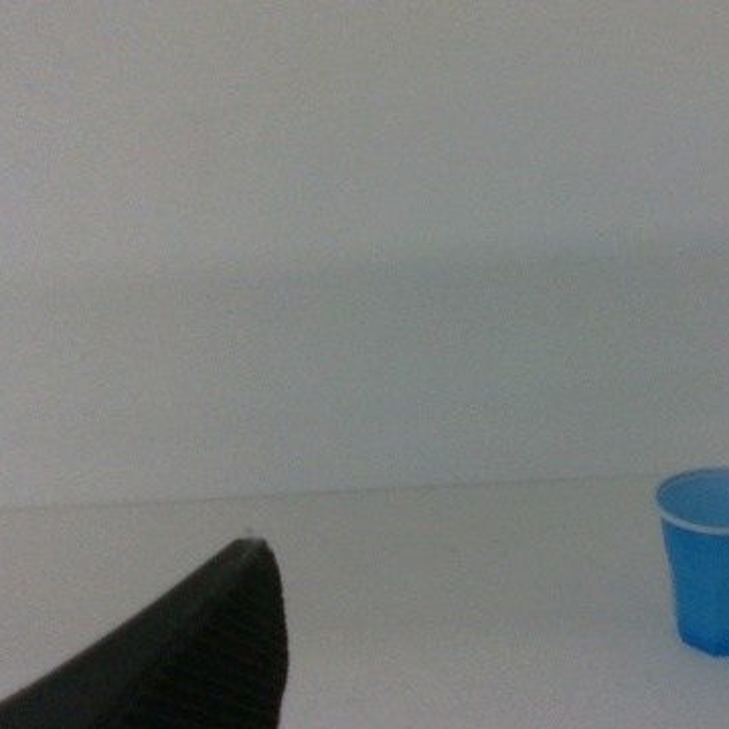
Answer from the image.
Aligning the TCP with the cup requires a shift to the right.
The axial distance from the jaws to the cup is 31.8 centimetres.
